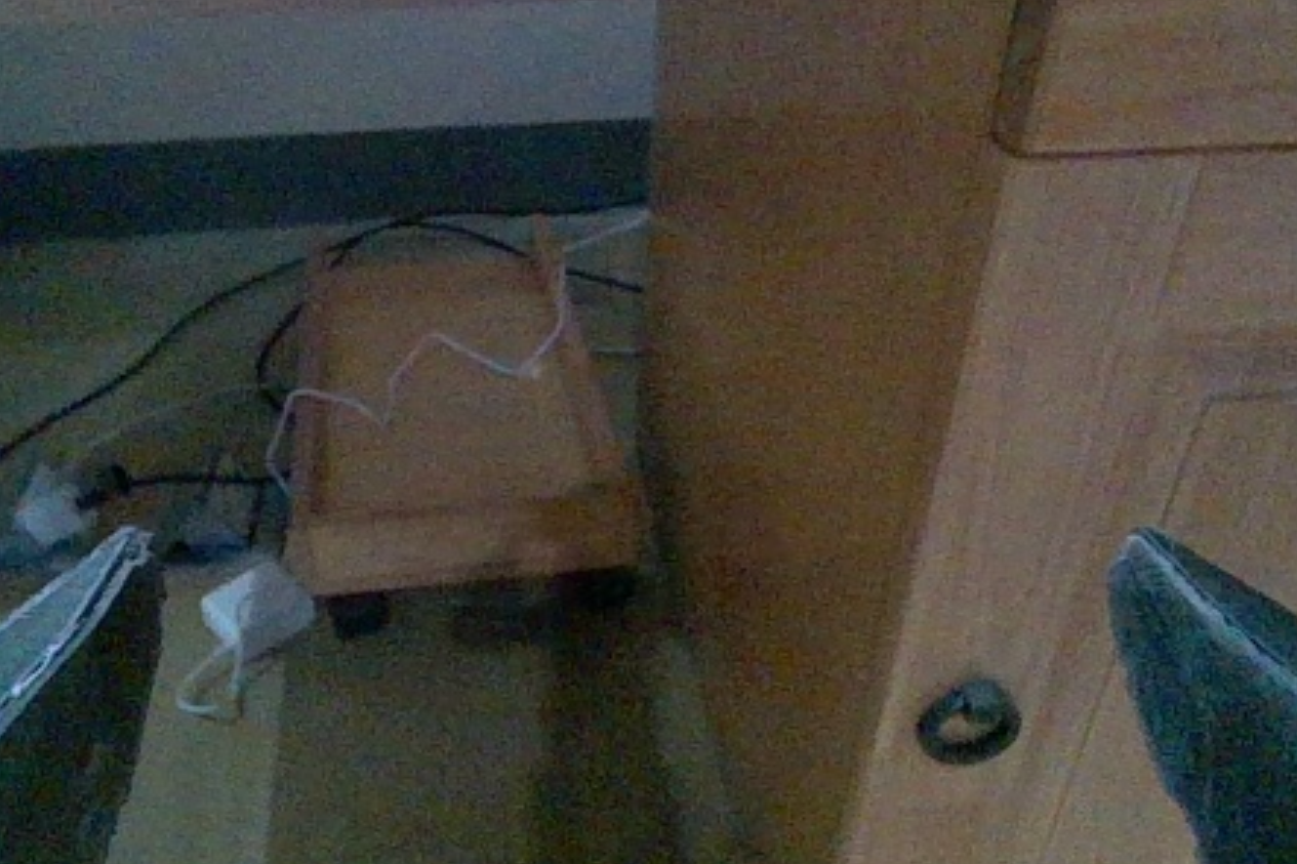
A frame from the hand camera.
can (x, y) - Can not visible
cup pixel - Not found
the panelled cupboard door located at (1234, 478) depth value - 0.414 m
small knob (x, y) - (967, 716)
